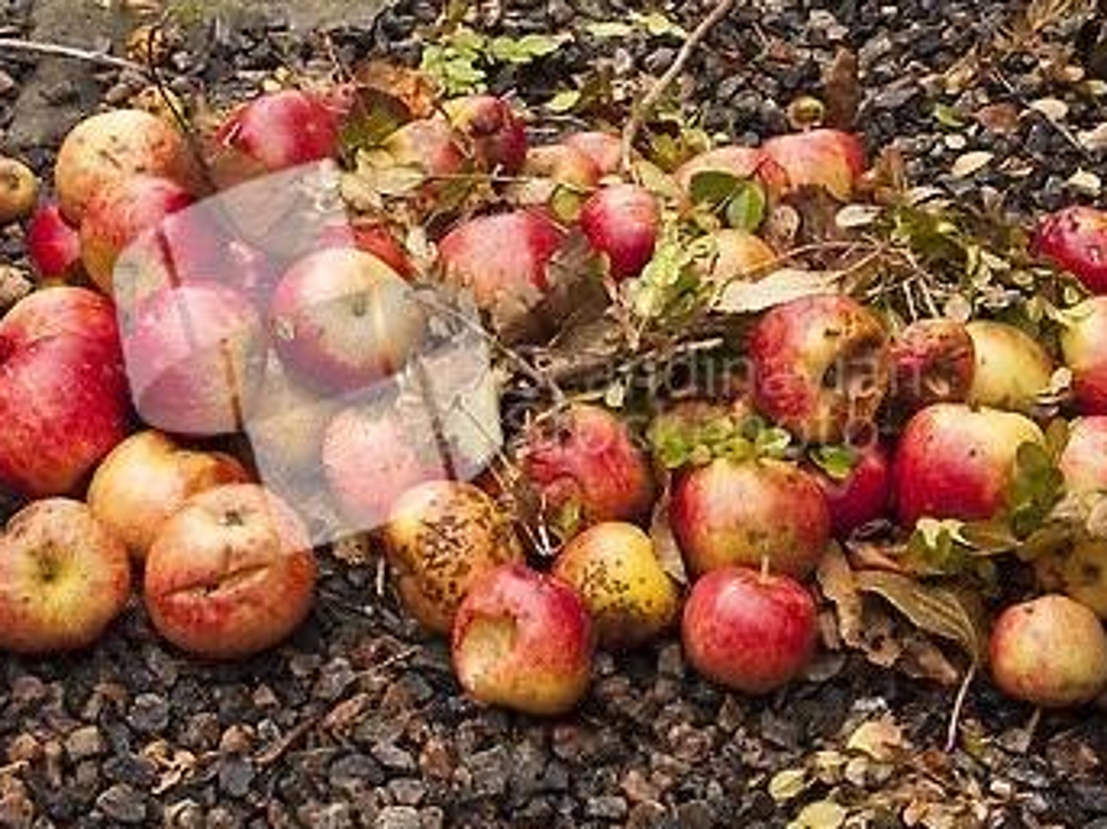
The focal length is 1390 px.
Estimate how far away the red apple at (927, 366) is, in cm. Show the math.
Edge pixels: (932, 318), (932, 405)
Real span ≈ 17.4 cm
Span in pixels = 405 - 318 = 87 px
Distance from the camera = focal length * real span / span in pixels = 1390 * 17.4 / 87 = 278.0 cm
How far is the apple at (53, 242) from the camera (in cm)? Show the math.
Edge pixels: (53, 203), (53, 280)
Real span ≈ 18.7 cm
Span in pixels = 280 - 203 = 77 px
Distance from the camera = focal length * real span / span in pixels = 1390 * 18.7 / 77 = 337.6 cm
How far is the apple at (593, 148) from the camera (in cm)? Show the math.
Edge pixels: (572, 134), (619, 171)
Real span ≈ 15.1 cm
Span in pixels = sqrt((619 - 572)^2 + (171 - 134)^2) = 60 px
Distance from the camera = focal length * real span / span in pixels = 1390 * 15.1 / 60 = 349.8 cm
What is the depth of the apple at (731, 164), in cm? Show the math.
Edge pixels: (671, 175), (788, 178)
Real span ≈ 27.7 cm
Span in pixels = sqrt((788 - 671)^2 + (178 - 175)^2) = 117 px
Distance from the camera = focal length * real span / span in pixels = 1390 * 27.7 / 117 = 329.1 cm
